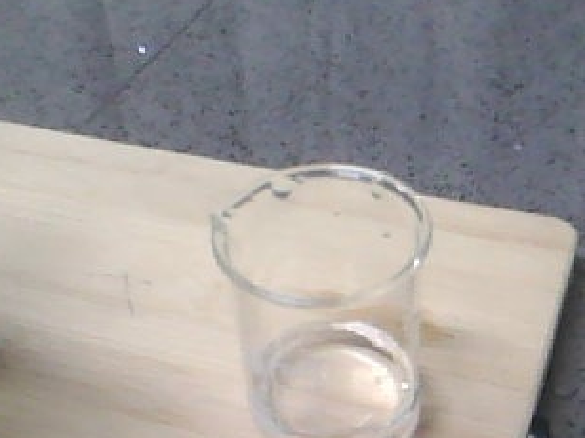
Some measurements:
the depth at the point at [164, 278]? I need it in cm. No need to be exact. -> approx. 29 cm
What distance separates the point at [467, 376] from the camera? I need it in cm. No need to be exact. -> approx. 25 cm
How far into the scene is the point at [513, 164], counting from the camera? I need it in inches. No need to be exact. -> approx. 14 in
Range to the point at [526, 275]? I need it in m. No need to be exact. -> approx. 0.28 m
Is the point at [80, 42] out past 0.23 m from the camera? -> yes
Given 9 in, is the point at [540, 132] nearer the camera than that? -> no
